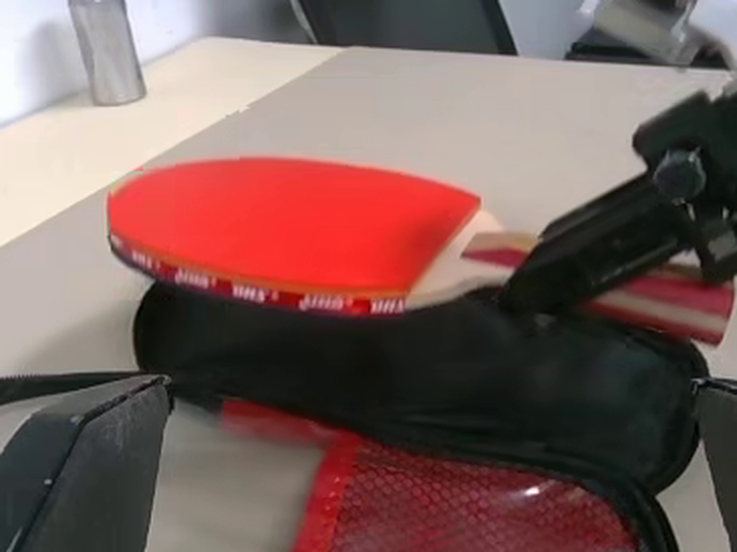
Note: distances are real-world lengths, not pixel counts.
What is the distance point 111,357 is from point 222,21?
65.8cm

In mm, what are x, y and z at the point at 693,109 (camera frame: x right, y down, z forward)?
(102, -52, 251)

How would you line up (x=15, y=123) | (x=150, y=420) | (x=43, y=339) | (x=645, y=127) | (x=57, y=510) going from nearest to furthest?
(x=57, y=510) < (x=150, y=420) < (x=645, y=127) < (x=43, y=339) < (x=15, y=123)

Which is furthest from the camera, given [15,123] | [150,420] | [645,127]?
[15,123]

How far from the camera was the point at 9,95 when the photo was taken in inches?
27.66

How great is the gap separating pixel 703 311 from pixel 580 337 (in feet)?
0.15

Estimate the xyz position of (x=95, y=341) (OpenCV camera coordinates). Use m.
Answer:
(-0.133, 0.032, 0.386)

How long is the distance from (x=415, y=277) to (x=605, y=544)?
113 millimetres

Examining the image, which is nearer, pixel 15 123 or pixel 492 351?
pixel 492 351

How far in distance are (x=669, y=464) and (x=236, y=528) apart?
0.508 feet

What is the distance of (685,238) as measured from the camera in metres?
0.27

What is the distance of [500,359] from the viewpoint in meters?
0.30

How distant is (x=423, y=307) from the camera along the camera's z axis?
30.5 cm

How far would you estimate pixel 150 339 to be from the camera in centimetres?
34.8

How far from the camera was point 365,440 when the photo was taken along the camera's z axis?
299 mm

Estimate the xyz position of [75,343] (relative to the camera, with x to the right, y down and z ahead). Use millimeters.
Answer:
(-143, 33, 386)

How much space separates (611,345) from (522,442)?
0.05 m

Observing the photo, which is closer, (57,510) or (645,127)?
(57,510)

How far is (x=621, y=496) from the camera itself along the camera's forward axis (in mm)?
262

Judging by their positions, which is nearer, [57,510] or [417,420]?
[57,510]

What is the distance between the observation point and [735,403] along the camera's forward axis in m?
0.09

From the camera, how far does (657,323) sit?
30.1 centimetres

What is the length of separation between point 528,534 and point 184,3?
780 mm
